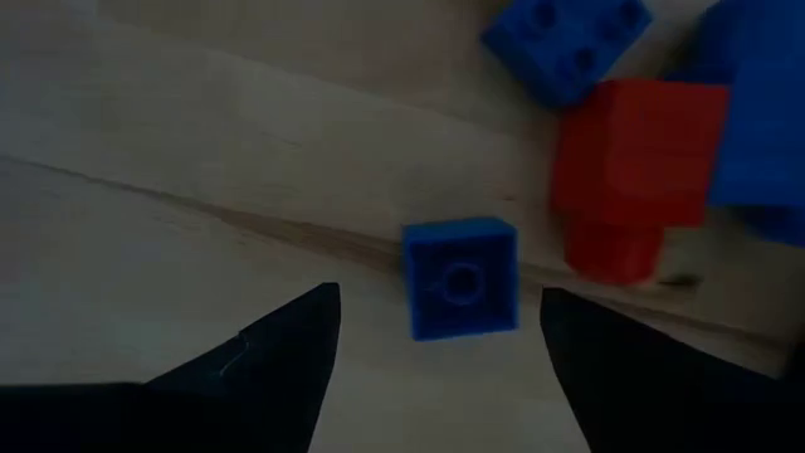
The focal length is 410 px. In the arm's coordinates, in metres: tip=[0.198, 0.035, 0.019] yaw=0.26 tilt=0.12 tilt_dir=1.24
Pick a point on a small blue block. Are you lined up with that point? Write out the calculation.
Small blue block: pixel (462, 277)
Going straight down, the gripper lands at: (439, 279)
Offset right in the image ~ 0.007 m
Offset up in the image ~ -0.001 m
Image right, in the arm's axes = (cos(yaw), sin(yaw)) = (cos(0.26), sin(0.26)) = (0.966, 0.257)
Image up, in the arm's axes = (-sin(yaw), cos(yaw)) = (-0.257, 0.966)
Move = offset right * image right + offset up * image up = 0.007 * (0.966, 0.257) + (-0.001) * (-0.257, 0.966) = (0.007, 0.001) m
Goal = tip + move = (0.198, 0.035) + (0.007, 0.001) = (0.205, 0.036) m
Distance to move = sqrt(0.007**2 + 0.001**2) = 0.007 m
Lined up (within 0.02 m)? 0.007 < 0.02, so yes
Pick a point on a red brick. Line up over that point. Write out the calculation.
Red brick: pixel (635, 165)
Going straight down, the gripper lands at: (439, 279)
Offset right in the image ~ 0.052 m
Offset up in the image ~ 0.035 m
Image right, in the arm's axes = (cos(yaw), sin(yaw)) = (cos(0.26), sin(0.26)) = (0.966, 0.257)
Image up, in the arm's axes = (-sin(yaw), cos(yaw)) = (-0.257, 0.966)
Move = offset right * image right + offset up * image up = 0.052 * (0.966, 0.257) + 0.035 * (-0.257, 0.966) = (0.041, 0.047) m
Goal = tip + move = (0.198, 0.035) + (0.041, 0.047) = (0.239, 0.082) m
Distance to move = sqrt(0.041**2 + 0.047**2) = 0.062 m
Already lined up (within 0.02 m)? 0.062 >= 0.02, so no
